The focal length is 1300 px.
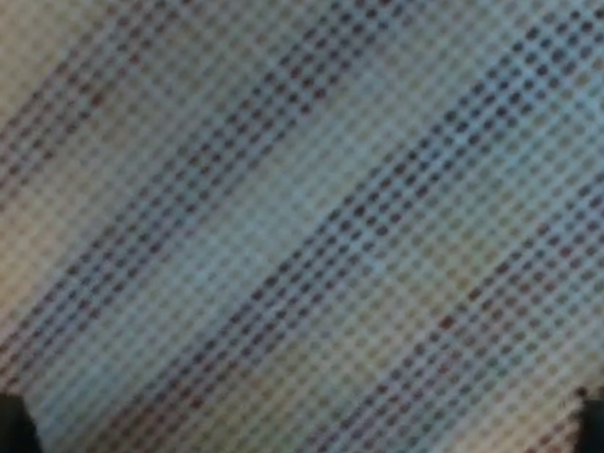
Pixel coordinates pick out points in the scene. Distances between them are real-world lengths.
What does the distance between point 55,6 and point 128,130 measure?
13mm

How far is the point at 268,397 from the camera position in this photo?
0.400 ft

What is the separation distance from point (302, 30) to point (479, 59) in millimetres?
16

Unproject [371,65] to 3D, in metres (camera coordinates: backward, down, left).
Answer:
(-0.113, -0.014, -0.006)

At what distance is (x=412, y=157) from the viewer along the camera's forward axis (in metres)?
0.115

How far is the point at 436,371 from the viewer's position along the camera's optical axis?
121mm

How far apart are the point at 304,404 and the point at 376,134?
2.7 cm

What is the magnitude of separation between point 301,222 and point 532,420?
0.029 meters

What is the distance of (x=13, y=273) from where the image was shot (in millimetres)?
119

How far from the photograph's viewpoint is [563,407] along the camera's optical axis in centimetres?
12.2

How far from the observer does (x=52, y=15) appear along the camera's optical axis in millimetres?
113

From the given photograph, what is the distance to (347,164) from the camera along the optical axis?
11.6cm

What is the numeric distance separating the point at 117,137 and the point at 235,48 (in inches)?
0.53

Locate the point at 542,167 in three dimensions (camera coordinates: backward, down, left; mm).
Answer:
(-116, -5, -21)

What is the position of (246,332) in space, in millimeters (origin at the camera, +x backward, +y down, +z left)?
(-120, 10, 5)

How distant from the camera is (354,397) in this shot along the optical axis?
0.122 meters

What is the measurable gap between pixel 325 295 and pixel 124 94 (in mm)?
26

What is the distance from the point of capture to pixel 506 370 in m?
0.121
